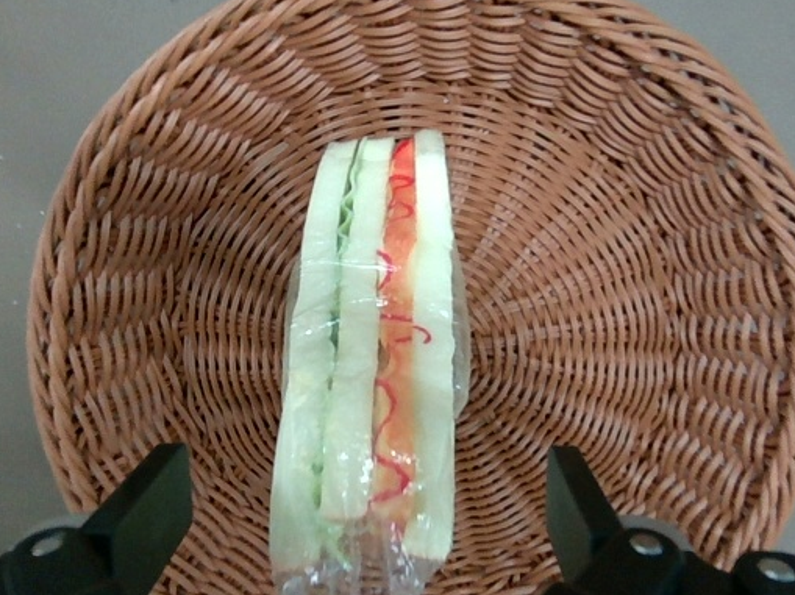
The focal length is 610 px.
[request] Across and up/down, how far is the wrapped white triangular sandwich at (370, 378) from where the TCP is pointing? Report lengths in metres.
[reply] 0.001 m to the left, 0.018 m up
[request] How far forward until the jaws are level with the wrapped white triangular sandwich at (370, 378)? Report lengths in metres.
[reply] 0.009 m
